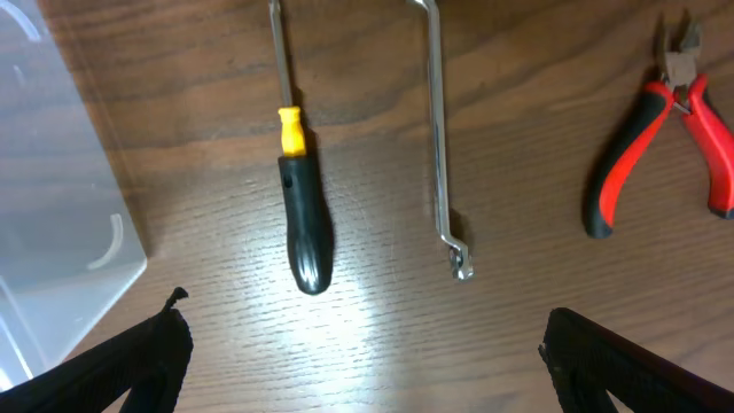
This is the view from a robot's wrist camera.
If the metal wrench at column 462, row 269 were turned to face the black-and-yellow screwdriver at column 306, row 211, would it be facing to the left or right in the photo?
left
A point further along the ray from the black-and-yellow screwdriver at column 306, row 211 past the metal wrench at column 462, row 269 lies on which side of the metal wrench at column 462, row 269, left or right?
right
